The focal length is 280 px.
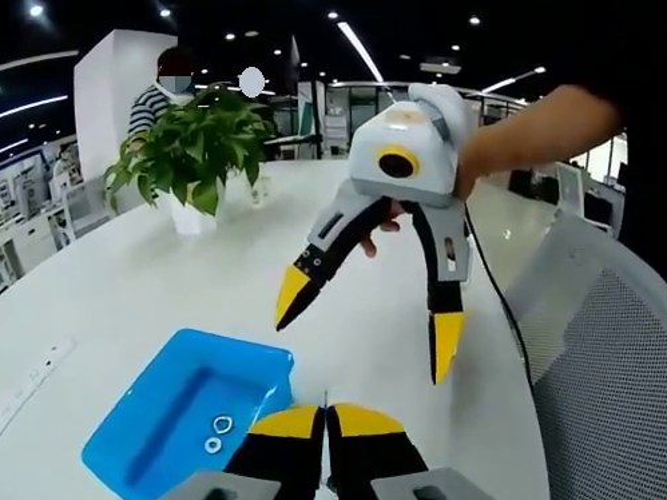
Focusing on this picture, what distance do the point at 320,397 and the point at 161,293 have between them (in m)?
0.32

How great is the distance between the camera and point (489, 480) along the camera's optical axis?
0.14m

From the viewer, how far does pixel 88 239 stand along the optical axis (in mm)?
669

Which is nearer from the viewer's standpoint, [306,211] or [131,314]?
[131,314]

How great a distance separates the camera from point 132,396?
164mm

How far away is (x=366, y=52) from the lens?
4240mm

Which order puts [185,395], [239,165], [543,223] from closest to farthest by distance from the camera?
1. [185,395]
2. [239,165]
3. [543,223]

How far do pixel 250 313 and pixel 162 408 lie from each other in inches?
6.82

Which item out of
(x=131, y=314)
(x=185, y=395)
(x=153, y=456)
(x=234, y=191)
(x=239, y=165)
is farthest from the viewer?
(x=234, y=191)

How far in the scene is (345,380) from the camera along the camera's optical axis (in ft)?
0.82

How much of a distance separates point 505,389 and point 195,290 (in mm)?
433

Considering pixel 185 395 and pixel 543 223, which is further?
pixel 543 223

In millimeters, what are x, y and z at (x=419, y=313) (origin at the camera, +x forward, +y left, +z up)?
(342, -110, -79)

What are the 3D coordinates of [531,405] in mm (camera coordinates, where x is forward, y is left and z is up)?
(195, -198, -145)

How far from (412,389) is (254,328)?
0.636 feet

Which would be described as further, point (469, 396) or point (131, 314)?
point (131, 314)

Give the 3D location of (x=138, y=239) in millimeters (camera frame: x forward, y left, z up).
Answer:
(617, 511, 39)

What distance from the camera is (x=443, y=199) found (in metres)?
0.19

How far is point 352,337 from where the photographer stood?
12.04 inches

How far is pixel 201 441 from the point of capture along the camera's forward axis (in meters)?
0.18

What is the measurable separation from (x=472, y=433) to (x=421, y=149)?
0.23m

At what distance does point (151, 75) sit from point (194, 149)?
3.22m

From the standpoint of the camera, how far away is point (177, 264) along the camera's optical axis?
48.0 cm
